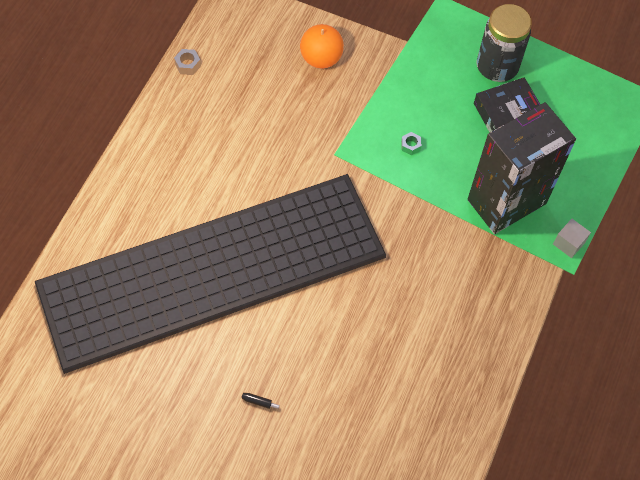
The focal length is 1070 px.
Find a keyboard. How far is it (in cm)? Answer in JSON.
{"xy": [206, 272], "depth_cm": 136.6}
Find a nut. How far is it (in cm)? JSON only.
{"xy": [411, 148], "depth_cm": 145.7}
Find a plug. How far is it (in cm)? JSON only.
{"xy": [259, 400], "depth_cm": 130.0}
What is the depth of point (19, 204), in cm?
227.4
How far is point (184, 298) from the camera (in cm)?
135.0
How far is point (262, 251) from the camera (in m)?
1.381
